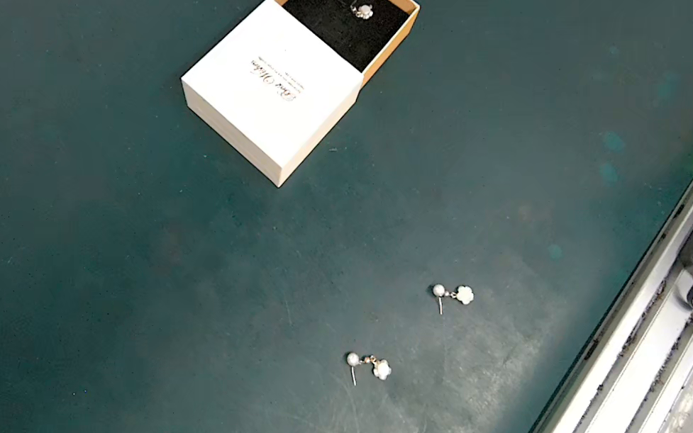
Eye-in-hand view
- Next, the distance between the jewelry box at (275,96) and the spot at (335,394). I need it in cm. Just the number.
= 19.2
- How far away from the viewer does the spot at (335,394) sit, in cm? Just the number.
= 31.1
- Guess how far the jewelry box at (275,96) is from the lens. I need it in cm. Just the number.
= 32.7
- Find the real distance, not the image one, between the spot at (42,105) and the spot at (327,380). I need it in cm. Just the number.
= 27.0
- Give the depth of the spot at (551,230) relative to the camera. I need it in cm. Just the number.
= 37.4
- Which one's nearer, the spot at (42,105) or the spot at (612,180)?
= spot at (42,105)
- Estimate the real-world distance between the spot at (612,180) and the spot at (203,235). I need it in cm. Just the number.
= 32.3
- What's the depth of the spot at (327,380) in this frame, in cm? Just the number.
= 31.3
